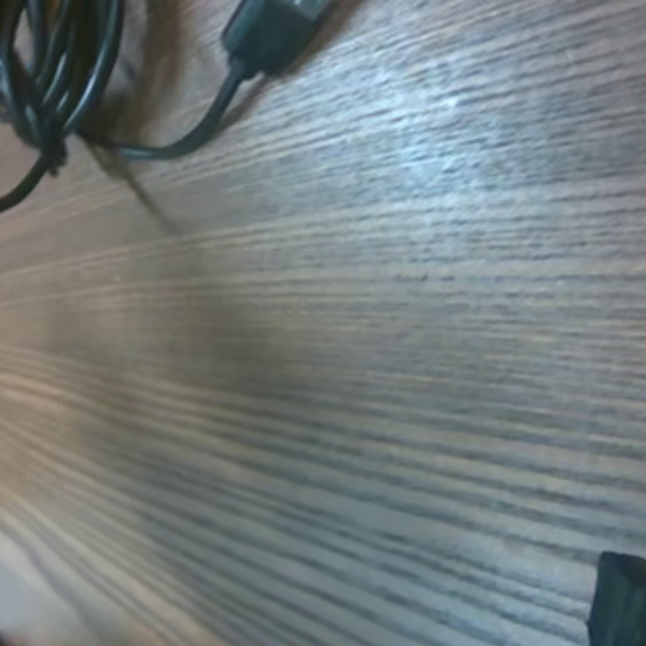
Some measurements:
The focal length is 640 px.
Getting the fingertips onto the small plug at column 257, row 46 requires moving 0.010 m left, 0.074 m up and 0.086 m forward.
